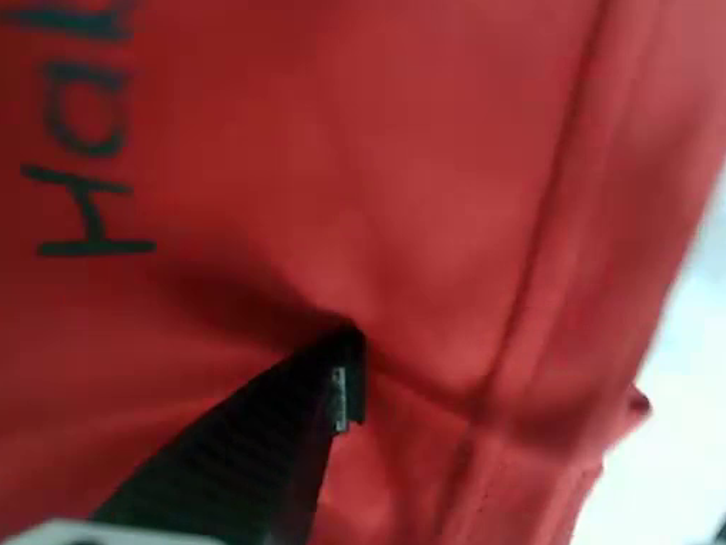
(1) hey which is further back, pixel <257, 415> or pixel <676, 435>
Tell me briefly.
Solution: Pixel <676, 435>, it's more distant.
(2) Depth estimate for pixel <371, 440>, please. Measure in inches. Tell me briefly.
Solution: Roughly 5.4 in from the viewpoint.
(3) Which lies at a shorter distance from the camera: pixel <218, 457> or pixel <672, 335>? Tell me briefly.
Solution: Pixel <218, 457> is the nearer one.
(4) the camera and pixel <183, 395> more than 2.3 in apart? Answer yes or no.
Solution: yes
